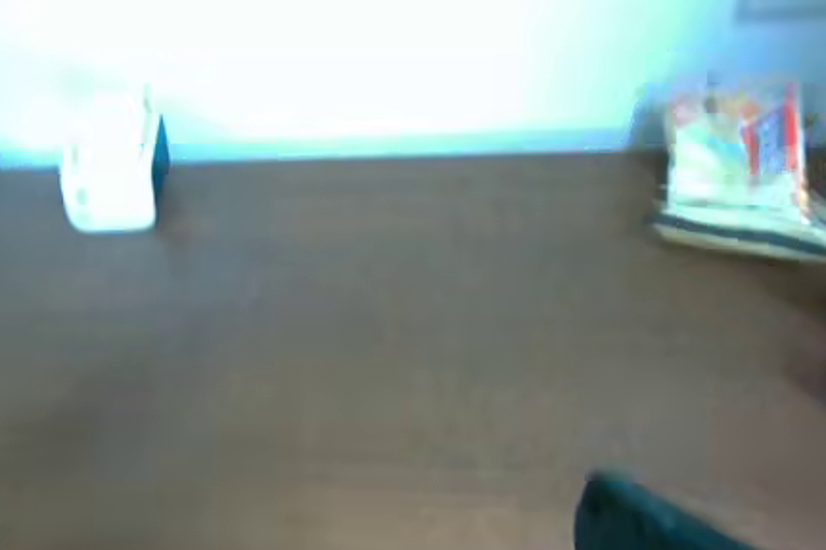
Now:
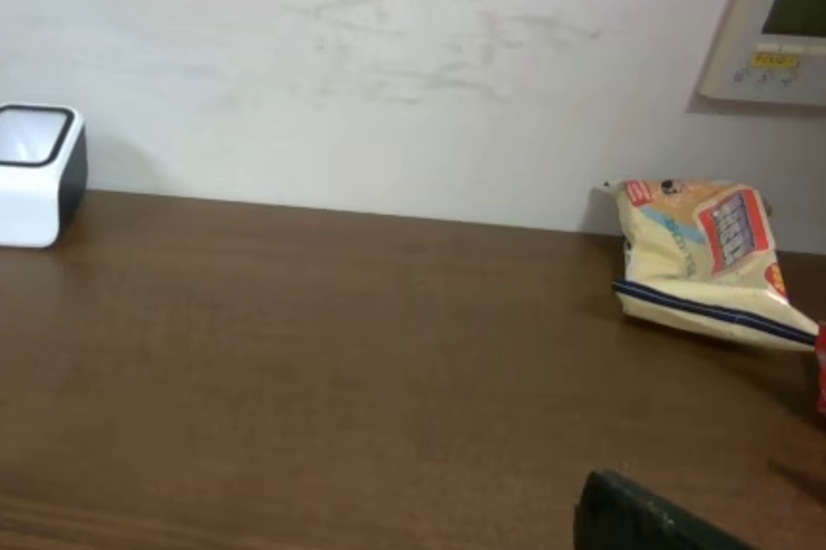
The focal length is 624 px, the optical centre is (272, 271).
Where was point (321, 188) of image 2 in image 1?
[376, 137]
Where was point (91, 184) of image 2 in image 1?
[172, 158]
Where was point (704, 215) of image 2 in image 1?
[745, 132]
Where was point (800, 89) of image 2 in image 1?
out of view
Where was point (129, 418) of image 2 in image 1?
[234, 373]
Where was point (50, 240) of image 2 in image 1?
[150, 224]
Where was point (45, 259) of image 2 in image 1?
[146, 235]
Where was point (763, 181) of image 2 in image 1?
[820, 80]
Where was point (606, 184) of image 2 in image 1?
[651, 102]
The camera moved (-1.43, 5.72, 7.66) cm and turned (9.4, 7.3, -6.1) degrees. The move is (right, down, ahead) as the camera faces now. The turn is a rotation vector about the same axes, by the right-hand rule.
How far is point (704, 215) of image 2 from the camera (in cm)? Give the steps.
Same point in image 1: (745, 132)
Lens distortion: small
Without the rotation = (745, 132) rotated by (-9.4, -7.3, 6.1) degrees = (630, 285)
Disparity in x = 630 − 704 = -74 px
Pixels from centre = 630 − 272 = 358 px
Depth = (focal length × move right − pixels from centre × move ahead) / disparity = (624 × (-1.43) − 358 × 7.66) / (-74) = (-892.32 − 2742.28) / (-74) = -3634.6 / (-74) = 49.1 cm
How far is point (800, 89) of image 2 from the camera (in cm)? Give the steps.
Same point in image 1: out of view, so can't triangulate
Depth by eye ≈ 51.6 cm
